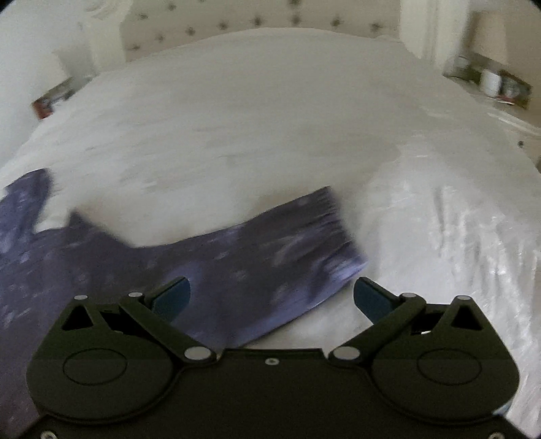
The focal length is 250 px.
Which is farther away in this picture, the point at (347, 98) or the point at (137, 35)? point at (137, 35)
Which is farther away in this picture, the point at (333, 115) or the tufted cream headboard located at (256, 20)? tufted cream headboard located at (256, 20)
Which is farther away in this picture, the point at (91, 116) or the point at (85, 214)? point at (91, 116)
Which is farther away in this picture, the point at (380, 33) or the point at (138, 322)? point at (380, 33)
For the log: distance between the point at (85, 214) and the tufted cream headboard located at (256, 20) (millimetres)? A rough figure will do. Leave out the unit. 940
